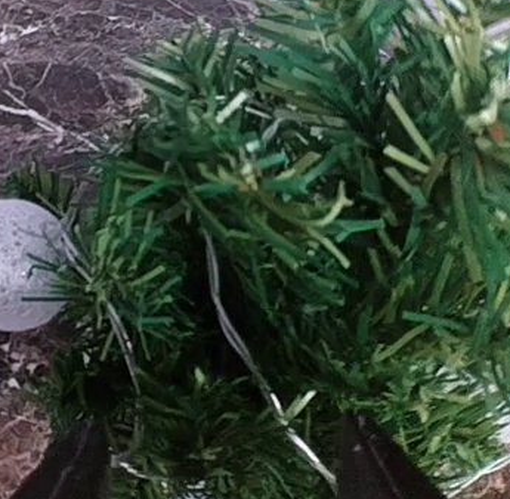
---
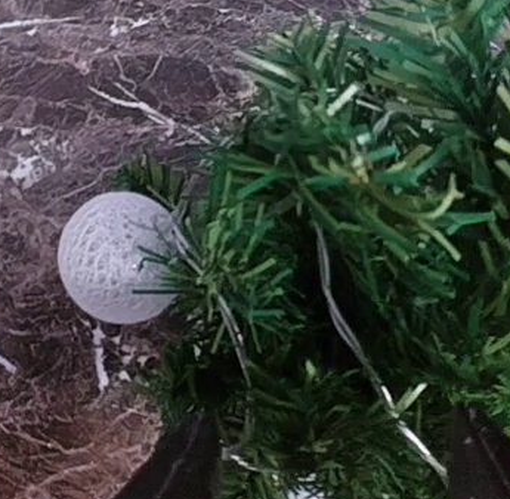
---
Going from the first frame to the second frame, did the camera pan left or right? left
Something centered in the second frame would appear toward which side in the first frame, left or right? left
